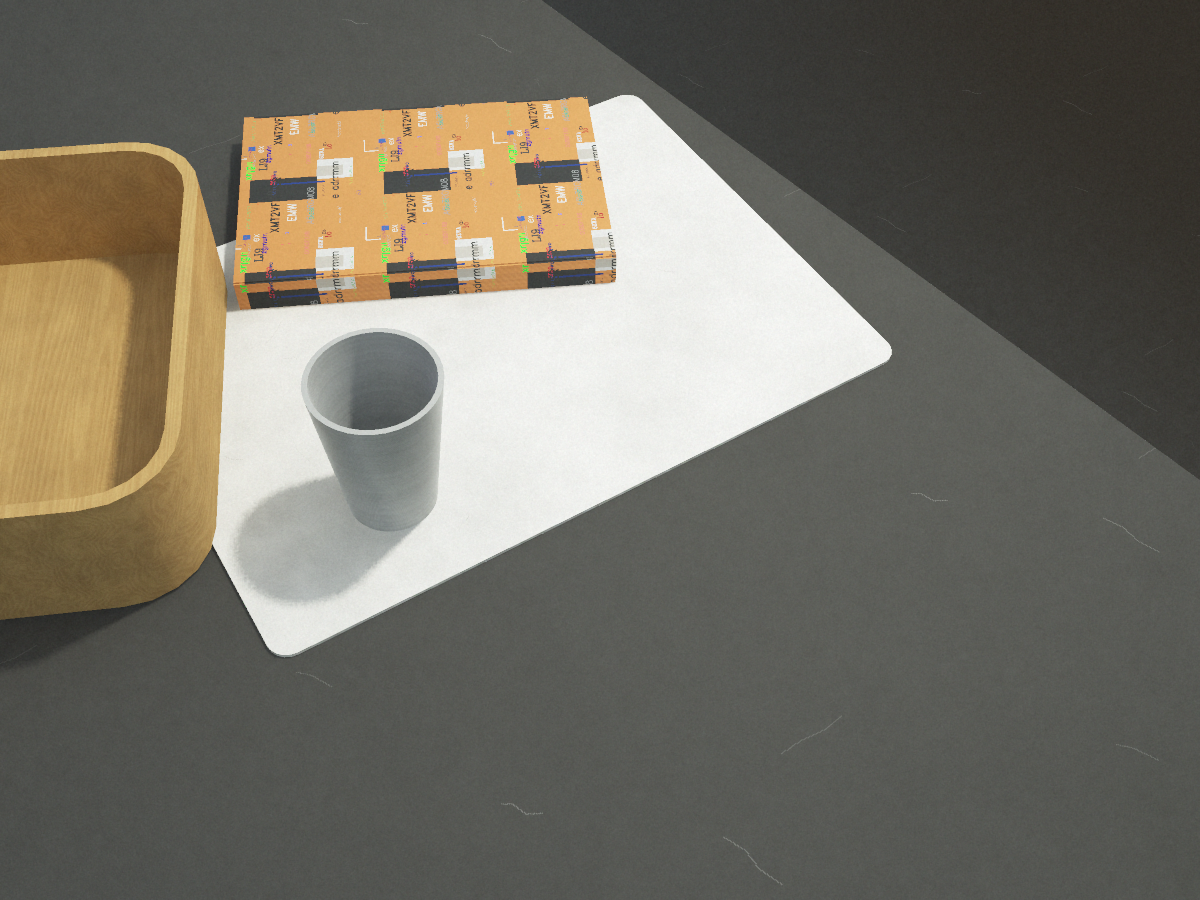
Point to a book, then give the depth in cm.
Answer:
(420, 203), 83.7 cm

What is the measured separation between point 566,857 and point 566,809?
0.023 metres

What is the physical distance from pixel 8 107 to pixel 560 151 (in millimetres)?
389

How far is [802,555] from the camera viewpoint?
2.322 ft

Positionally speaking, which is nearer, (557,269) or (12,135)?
(557,269)

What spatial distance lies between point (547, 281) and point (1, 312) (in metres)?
0.325

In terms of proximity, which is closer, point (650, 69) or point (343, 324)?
point (343, 324)

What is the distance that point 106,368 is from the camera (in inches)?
30.44

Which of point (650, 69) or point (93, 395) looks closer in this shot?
point (93, 395)

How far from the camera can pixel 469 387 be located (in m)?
0.773

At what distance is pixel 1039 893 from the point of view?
23.54 inches

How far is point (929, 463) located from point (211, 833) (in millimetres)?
420

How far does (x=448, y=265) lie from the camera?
804mm

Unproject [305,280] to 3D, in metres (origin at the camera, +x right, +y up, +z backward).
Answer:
(-0.174, 0.100, -0.796)

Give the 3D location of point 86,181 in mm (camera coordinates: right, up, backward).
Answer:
(-299, 157, -783)

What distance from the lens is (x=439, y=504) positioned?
72.1 centimetres

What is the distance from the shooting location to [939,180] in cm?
181.3

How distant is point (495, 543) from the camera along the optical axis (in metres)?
0.706
